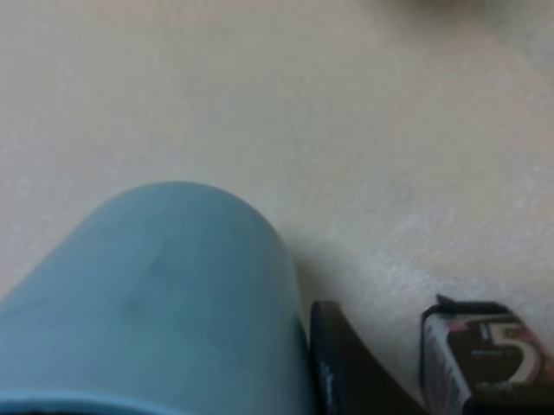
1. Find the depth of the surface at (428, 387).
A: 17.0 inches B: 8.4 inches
B
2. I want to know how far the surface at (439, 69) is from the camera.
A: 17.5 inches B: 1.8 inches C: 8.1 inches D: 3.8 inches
C
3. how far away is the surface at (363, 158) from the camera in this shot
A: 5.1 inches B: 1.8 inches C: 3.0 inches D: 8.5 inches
D
